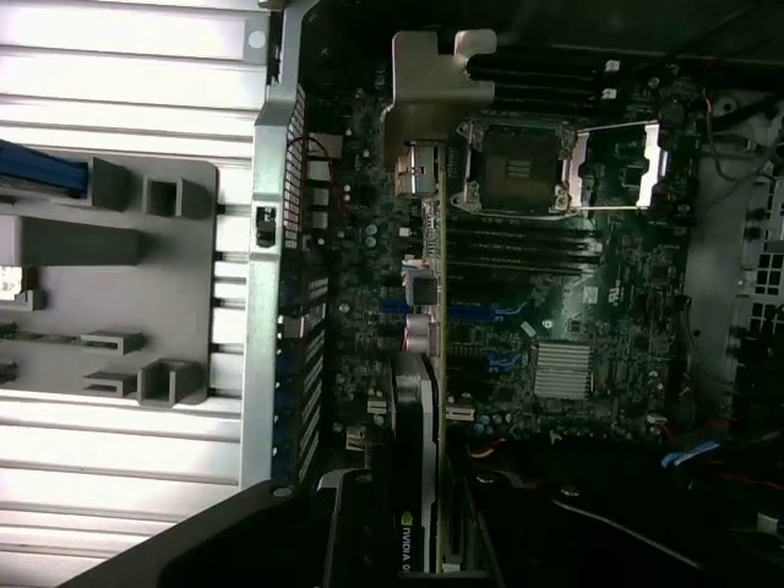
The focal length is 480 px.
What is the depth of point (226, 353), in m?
0.418
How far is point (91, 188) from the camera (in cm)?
36.2
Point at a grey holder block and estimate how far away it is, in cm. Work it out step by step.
Position in the image: (167, 380)
Endpoints: (137, 383), (203, 383)
Size in the image = 203 - 137 = 66 px
Real size ≈ 5.4 cm
Distance = focal length * real size / size in the image = 480 * 5.4 / 66 = 39.3 cm
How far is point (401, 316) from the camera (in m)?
0.392
